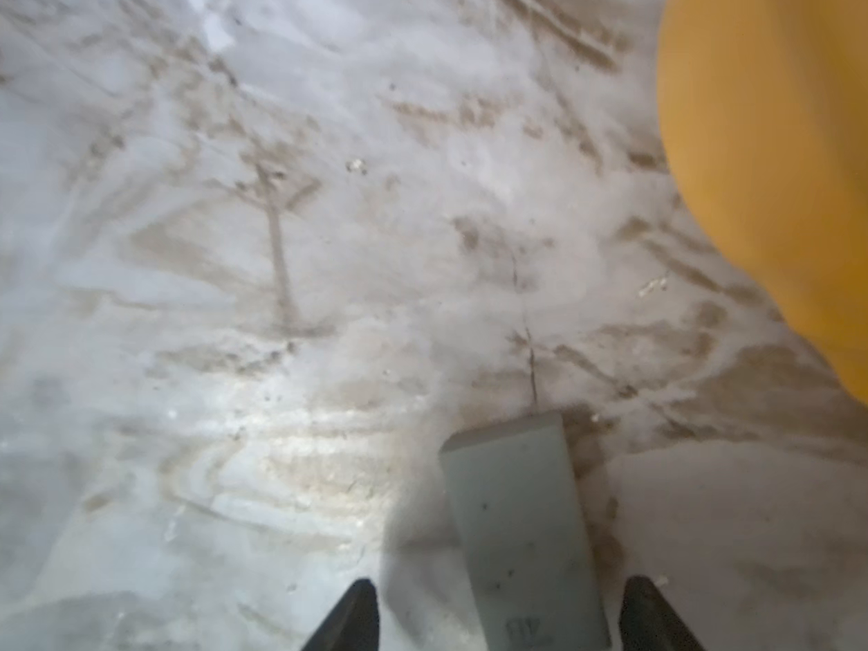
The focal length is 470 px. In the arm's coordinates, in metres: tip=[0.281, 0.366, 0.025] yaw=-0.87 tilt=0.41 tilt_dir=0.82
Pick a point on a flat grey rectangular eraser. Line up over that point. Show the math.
Flat grey rectangular eraser: pixel (519, 533)
Going straight down, the gripper lands at: (505, 605)
Gap right in the image ≈ 0.004 m
Gap up in the image ≈ 0.017 m
Image right, in the arm's axes = (cos(yaw), sin(yaw)) = (cos(-0.87), sin(-0.87)) = (0.645, -0.764)
Image up, in the arm's axes = (-sin(yaw), cos(yaw)) = (0.764, 0.645)
Move = gap right × image right + gap up × image up = 0.004 × (0.645, -0.764) + 0.017 × (0.764, 0.645) = (0.016, 0.008) m
New position = tip + move = (0.281, 0.366) + (0.016, 0.008) = (0.297, 0.374) m
Length of the move = √(0.016² + 0.008²) = 0.018 m
Lined up before moving (within 0.02 m)? 0.018 < 0.02, so yes
